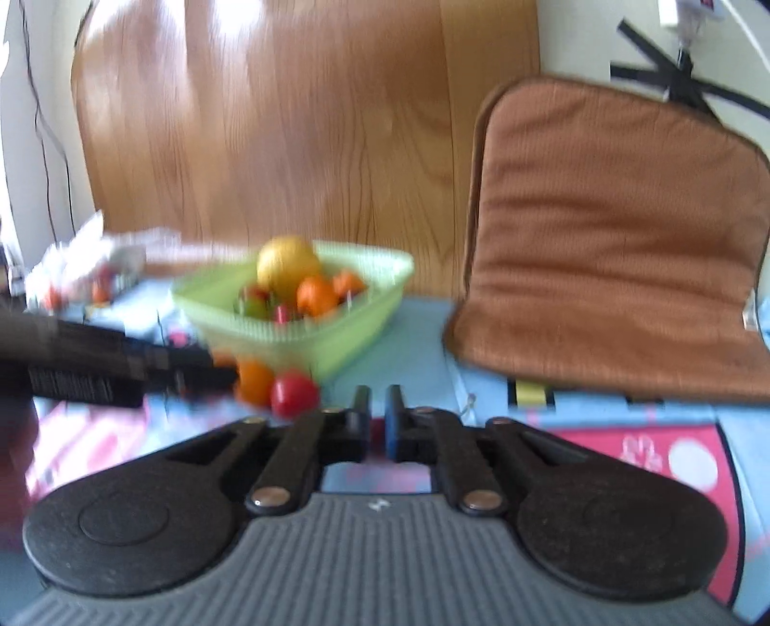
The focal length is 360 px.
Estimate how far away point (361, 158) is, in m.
0.358
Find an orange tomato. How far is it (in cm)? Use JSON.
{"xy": [316, 298], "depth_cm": 30.5}
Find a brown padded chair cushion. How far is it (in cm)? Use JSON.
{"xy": [619, 222], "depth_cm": 28.4}
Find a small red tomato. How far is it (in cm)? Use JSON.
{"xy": [295, 394], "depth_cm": 20.3}
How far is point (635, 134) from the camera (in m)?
0.238
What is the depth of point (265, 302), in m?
0.323
